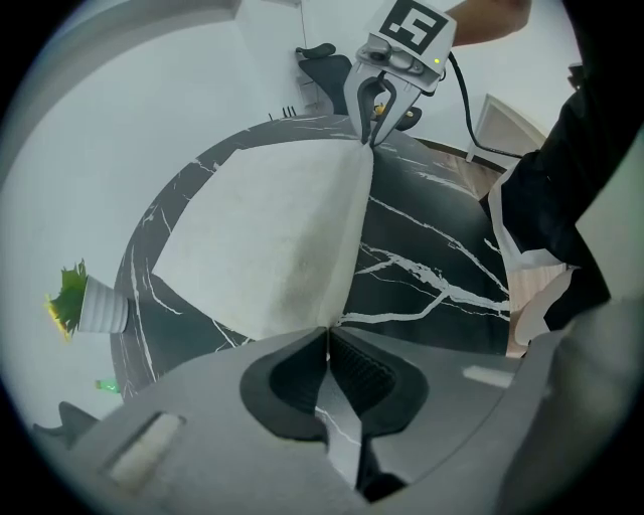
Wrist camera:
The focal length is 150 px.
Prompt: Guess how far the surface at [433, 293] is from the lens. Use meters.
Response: 0.110 meters

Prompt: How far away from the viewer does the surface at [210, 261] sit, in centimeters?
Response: 16.1 centimeters

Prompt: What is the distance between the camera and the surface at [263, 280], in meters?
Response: 0.145 meters

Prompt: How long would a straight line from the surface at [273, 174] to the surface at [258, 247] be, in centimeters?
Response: 12.4 centimeters

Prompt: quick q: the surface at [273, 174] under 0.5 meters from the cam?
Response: yes

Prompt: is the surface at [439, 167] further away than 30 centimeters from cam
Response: no

